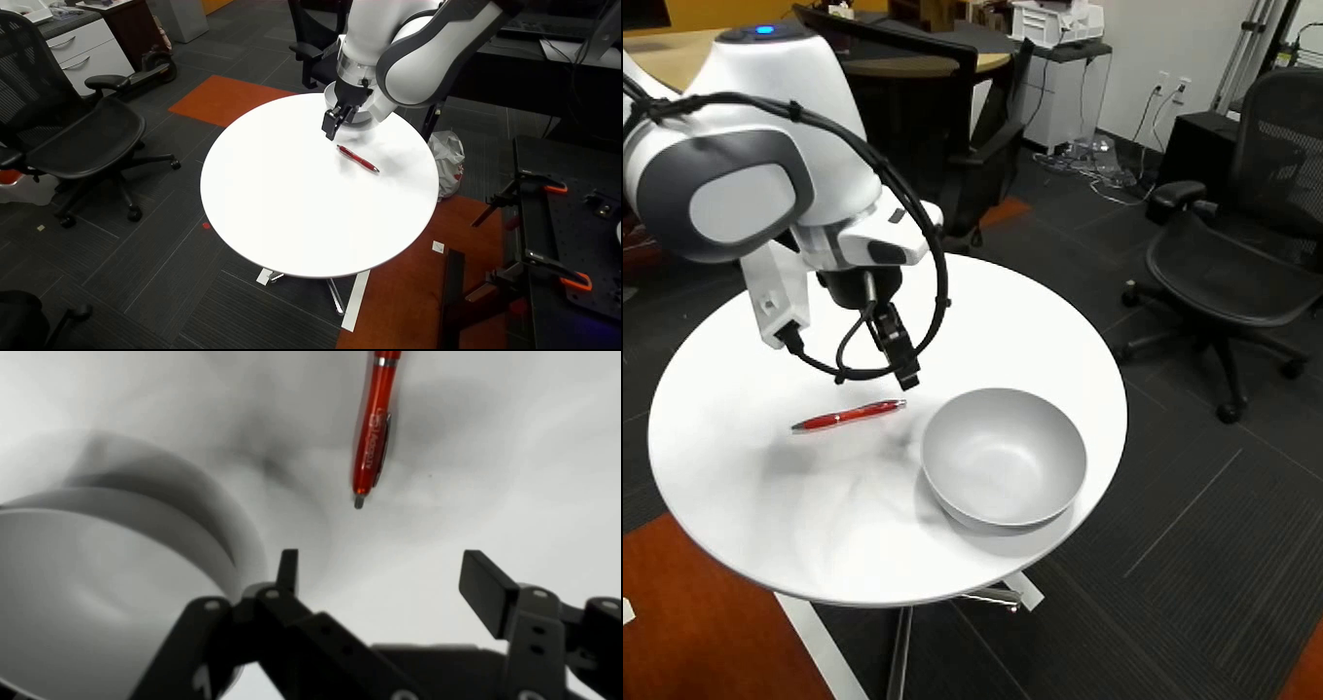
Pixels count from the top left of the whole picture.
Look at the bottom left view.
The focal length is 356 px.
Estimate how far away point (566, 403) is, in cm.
19.2
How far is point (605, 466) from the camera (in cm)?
21.2
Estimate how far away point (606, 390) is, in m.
0.188
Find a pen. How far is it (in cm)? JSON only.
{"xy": [375, 443], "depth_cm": 19.7}
